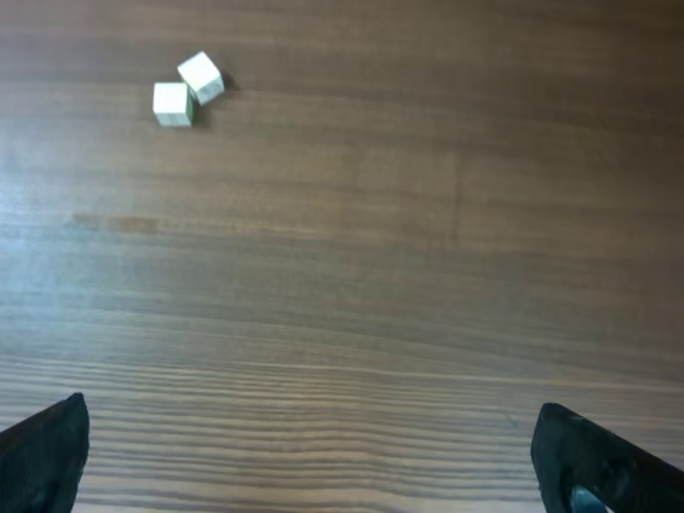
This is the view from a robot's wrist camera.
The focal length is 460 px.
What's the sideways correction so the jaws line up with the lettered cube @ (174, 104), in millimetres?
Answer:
131 mm left
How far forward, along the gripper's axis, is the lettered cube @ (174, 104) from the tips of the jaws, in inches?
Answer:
15.0 in
